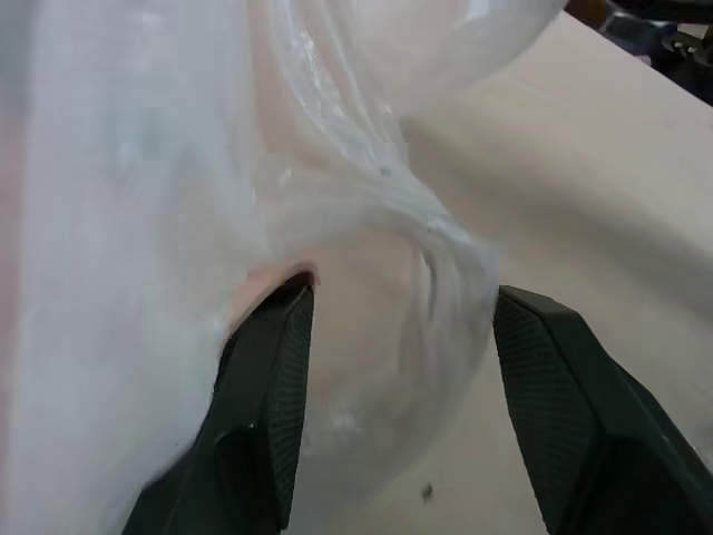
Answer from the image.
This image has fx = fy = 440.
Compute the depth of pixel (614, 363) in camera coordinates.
Depth: 66 millimetres.

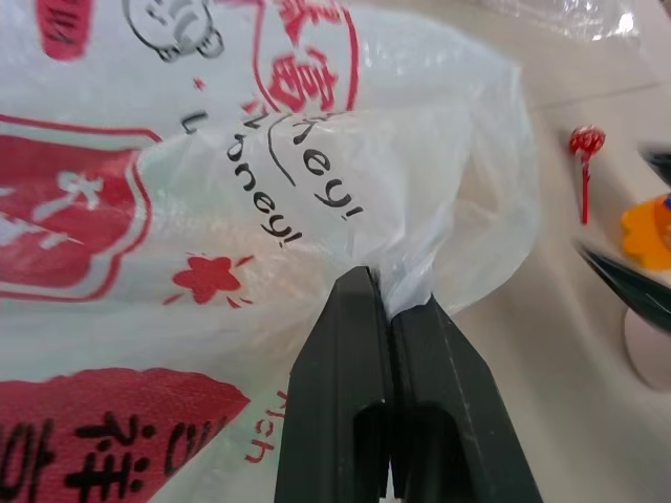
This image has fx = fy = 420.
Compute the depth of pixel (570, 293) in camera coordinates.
Depth: 287 millimetres.

